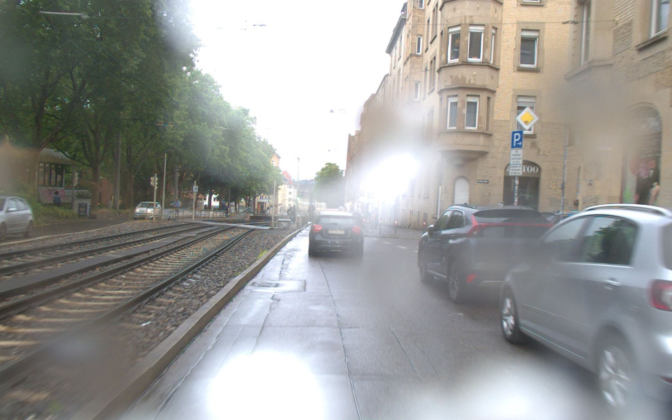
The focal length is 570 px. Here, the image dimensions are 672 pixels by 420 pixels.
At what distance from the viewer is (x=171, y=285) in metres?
10.2

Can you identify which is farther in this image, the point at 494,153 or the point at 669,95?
the point at 494,153

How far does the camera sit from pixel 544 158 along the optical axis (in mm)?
30946

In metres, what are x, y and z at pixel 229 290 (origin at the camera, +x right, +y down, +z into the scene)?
(-1.73, 1.25, 9.31)

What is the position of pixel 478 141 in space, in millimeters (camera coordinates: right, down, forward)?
(7565, -3446, 30462)

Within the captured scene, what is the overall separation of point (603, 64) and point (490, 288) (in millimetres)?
7808

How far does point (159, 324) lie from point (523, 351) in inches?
172

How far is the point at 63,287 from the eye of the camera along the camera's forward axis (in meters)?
9.35

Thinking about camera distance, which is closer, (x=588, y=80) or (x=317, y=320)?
(x=317, y=320)

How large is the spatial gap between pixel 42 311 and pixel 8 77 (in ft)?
119

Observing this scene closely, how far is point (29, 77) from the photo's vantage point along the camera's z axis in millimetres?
33847

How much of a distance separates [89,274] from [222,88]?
221ft

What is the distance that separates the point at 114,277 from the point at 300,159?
32493mm

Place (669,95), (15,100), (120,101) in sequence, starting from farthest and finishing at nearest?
(120,101)
(15,100)
(669,95)

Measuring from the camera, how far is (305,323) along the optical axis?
25.1 ft

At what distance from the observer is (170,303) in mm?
8793

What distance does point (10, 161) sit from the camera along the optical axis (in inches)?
1906

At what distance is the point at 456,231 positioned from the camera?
9.58 metres

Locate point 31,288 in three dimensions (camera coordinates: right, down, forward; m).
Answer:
(-5.11, 1.26, 9.68)

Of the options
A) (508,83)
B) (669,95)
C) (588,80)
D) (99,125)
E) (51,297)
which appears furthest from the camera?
(99,125)

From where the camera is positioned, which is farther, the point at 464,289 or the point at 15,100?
the point at 15,100

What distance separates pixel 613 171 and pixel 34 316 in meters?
12.5

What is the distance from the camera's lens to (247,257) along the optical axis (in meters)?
16.7
